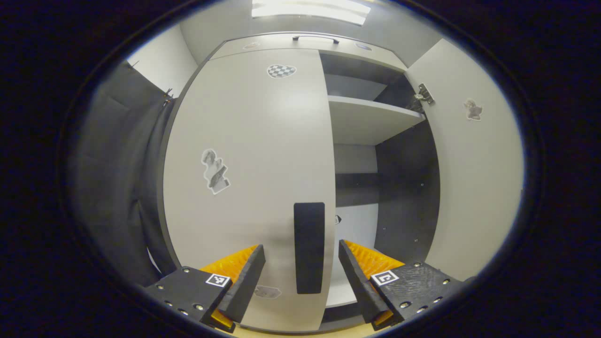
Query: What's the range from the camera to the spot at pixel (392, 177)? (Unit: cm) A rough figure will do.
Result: 38
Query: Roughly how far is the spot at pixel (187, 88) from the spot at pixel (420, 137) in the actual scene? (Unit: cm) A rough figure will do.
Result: 54
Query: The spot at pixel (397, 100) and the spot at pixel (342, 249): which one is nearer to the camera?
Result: spot at pixel (342, 249)
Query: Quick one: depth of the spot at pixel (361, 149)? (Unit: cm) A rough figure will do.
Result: 46
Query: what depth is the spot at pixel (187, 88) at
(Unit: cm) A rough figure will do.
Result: 20
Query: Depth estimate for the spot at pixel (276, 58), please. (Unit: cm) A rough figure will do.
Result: 22
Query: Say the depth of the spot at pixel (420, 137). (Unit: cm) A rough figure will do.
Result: 26
